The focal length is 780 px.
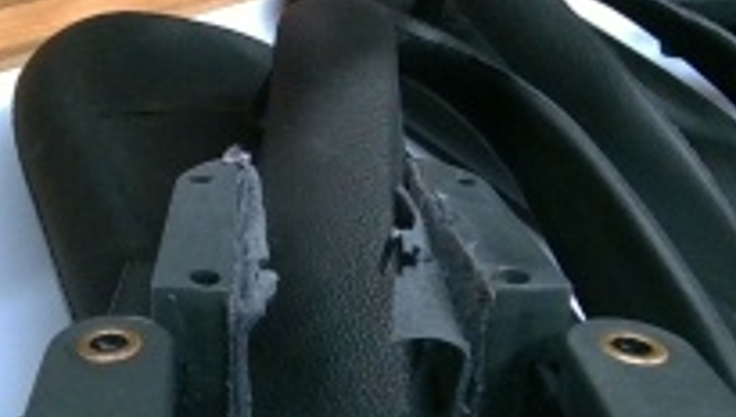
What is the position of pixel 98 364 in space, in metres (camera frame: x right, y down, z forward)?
(-0.024, 0.014, 0.067)

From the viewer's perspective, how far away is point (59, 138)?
0.188 m

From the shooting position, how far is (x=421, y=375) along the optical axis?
0.298 ft

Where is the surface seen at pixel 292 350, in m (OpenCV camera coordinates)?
(-0.009, 0.017, 0.095)

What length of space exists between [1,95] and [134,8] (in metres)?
0.062

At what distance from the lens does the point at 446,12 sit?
0.957 ft

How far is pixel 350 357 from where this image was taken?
93 millimetres

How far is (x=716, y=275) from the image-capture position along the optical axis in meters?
0.234

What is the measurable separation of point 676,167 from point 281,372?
0.175m

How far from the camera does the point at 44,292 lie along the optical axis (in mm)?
193

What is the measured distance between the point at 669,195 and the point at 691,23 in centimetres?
8.1

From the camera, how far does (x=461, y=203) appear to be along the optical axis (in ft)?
0.332

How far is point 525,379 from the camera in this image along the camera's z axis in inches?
3.29

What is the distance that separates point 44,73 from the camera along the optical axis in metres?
0.203

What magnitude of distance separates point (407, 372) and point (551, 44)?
0.574 ft

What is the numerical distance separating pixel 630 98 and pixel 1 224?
182mm

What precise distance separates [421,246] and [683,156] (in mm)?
157

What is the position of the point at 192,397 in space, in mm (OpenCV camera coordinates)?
(-18, 19, 79)
